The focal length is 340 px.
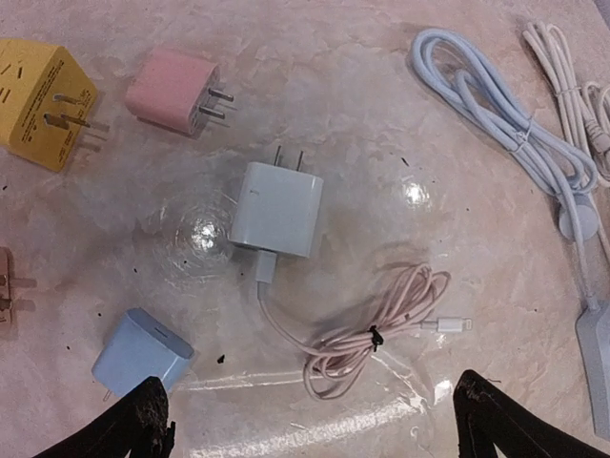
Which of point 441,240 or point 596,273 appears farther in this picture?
point 596,273

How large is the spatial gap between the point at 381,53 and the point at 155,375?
0.816 ft

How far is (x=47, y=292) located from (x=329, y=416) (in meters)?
0.192

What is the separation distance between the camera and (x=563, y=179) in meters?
0.202

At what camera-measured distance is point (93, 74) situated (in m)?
0.181

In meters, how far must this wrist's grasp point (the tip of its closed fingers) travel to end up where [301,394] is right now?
0.102

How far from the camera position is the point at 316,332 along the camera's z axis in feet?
0.622

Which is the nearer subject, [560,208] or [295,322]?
[295,322]

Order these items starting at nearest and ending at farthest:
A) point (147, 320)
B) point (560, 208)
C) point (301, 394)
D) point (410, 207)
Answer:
point (147, 320), point (301, 394), point (410, 207), point (560, 208)

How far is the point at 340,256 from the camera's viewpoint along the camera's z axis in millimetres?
197

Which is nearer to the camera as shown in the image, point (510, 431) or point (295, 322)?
point (510, 431)

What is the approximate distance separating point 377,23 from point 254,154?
144 millimetres

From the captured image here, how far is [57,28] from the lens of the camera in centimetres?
17.8

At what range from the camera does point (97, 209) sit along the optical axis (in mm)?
175

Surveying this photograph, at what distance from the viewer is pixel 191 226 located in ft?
0.603

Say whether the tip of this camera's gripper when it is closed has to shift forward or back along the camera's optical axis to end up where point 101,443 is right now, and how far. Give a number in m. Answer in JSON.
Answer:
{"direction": "back", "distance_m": 0.037}

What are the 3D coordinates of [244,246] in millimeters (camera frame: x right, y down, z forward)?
(-34, 9, 182)

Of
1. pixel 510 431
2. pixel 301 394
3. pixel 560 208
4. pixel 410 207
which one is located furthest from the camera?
pixel 560 208

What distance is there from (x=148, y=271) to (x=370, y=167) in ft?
0.483

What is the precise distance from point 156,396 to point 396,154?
18.9cm

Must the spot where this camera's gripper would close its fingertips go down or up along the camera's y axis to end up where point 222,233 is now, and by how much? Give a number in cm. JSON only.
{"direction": "up", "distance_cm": 4.9}

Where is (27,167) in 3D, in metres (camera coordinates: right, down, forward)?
(-0.185, -0.041, 0.168)

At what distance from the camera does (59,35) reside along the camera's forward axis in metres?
0.178

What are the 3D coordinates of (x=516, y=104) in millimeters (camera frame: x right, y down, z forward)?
(154, -92, 203)

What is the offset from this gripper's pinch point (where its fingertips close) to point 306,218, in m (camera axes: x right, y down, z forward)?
(-0.001, -0.056, 0.075)

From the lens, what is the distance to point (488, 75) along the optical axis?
0.204 meters

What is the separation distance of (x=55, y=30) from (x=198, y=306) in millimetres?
240
